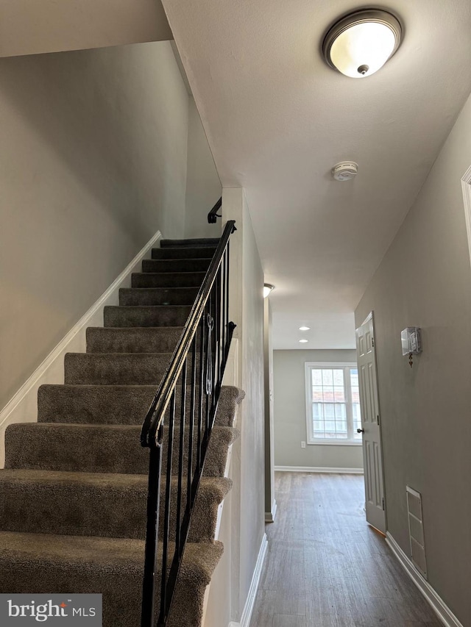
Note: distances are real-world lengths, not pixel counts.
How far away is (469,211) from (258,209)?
139 cm

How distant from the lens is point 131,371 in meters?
2.57

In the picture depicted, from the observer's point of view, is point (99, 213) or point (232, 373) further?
point (99, 213)

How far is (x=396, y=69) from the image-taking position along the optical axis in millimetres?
1673

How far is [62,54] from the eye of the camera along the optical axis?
268 centimetres

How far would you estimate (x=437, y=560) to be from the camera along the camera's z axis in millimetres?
2451

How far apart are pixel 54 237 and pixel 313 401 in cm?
791

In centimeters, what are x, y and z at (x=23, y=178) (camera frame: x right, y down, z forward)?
(-112, -71, 227)

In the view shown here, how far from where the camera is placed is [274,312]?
6098 mm

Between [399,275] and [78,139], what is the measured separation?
97.8 inches

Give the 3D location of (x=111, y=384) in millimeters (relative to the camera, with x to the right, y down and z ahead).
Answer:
(-741, 426, 2561)

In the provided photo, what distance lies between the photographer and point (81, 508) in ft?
5.57

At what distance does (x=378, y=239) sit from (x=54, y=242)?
2417 millimetres

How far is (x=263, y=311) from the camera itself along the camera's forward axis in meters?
4.61

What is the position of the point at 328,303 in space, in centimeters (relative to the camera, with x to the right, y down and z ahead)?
(120, -13, 555)

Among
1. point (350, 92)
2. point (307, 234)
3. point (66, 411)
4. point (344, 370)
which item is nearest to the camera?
point (350, 92)

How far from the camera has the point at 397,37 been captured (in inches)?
58.9

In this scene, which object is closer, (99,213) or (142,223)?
(99,213)

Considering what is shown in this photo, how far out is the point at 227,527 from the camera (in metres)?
2.14

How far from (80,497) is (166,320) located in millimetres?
1565

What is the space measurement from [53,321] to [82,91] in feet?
5.27

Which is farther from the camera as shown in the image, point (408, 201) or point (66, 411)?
point (408, 201)

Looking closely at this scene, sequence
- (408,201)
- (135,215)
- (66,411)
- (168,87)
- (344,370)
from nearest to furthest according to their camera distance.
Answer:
(66,411)
(408,201)
(135,215)
(168,87)
(344,370)
